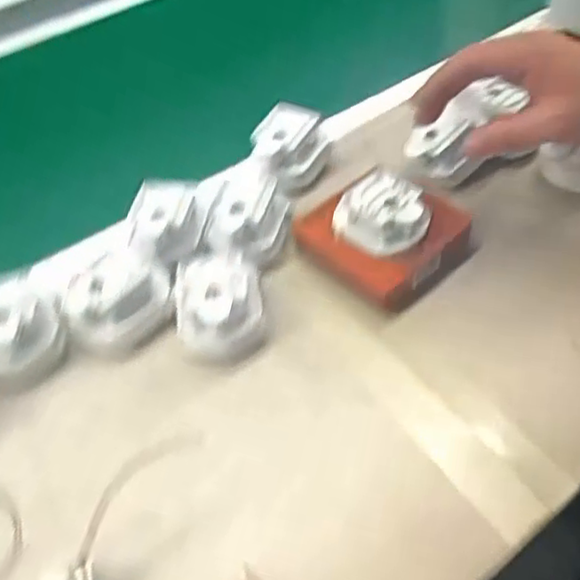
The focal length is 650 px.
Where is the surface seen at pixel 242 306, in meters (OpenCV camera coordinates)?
(-0.031, 0.011, 0.435)

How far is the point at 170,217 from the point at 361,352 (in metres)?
0.172

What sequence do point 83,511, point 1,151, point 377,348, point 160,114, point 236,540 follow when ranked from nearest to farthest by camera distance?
point 236,540, point 83,511, point 377,348, point 1,151, point 160,114

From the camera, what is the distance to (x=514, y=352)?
0.437 meters

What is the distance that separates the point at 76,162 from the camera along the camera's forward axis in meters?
0.977

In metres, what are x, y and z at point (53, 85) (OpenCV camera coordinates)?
(-0.318, -0.277, 0.888)

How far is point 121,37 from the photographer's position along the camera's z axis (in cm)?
88.7

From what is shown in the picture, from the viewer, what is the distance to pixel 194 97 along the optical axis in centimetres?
100.3

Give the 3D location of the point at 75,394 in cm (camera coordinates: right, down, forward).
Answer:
(-14.2, 6.9, 45.1)

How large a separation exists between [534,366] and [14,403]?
34.7cm

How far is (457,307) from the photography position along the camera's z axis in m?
0.463

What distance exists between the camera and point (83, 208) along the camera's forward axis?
103.7cm

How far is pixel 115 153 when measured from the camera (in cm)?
100.3

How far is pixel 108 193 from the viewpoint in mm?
1046

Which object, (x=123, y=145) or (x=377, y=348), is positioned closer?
(x=377, y=348)

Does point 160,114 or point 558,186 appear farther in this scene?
point 160,114

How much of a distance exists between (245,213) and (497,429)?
0.745ft

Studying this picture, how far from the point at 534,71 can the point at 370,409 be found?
0.776 ft

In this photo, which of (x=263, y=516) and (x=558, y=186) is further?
(x=558, y=186)

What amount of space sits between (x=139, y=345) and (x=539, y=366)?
0.271m

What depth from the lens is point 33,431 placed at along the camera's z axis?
0.443 meters

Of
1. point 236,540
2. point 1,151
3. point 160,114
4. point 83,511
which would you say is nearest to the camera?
point 236,540

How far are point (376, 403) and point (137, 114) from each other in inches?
28.15
